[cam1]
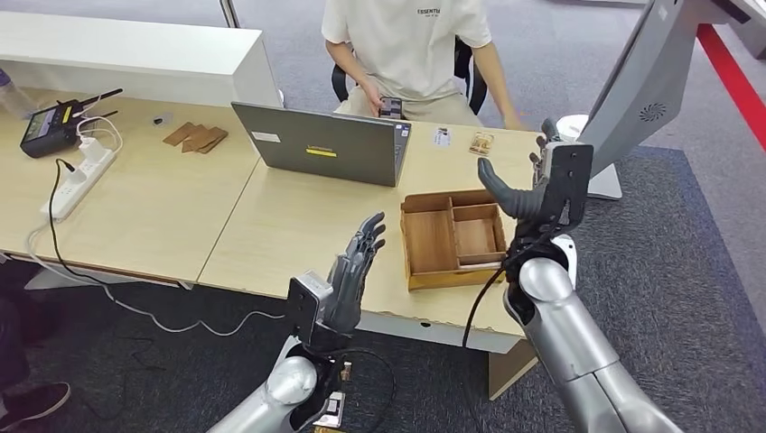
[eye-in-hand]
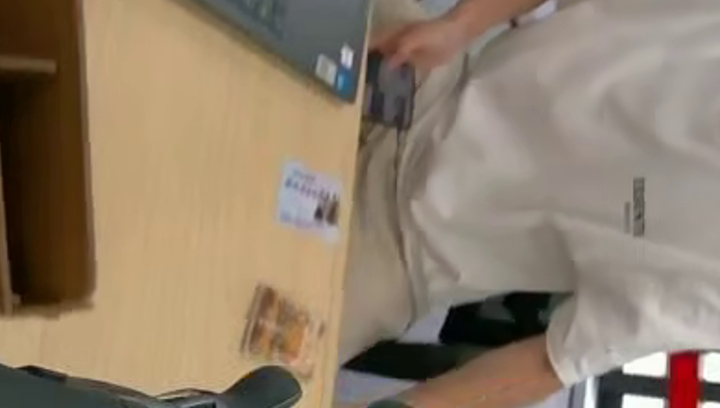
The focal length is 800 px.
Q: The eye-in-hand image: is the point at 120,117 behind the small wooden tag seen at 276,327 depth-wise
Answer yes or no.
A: no
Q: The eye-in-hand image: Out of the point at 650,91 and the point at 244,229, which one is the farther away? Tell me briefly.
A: The point at 650,91, I'd say.
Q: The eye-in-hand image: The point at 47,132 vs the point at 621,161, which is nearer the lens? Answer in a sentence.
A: The point at 47,132 is in front.
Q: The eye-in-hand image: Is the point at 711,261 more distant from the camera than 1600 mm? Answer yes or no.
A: no
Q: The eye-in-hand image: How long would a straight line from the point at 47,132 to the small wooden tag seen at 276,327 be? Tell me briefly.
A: About 317 mm apart.
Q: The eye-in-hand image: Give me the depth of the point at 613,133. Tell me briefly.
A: About 919 mm from the camera.
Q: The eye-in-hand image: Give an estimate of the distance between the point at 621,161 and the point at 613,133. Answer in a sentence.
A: The distance is about 33 mm.
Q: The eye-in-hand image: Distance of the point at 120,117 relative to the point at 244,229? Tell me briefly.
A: approx 136 mm
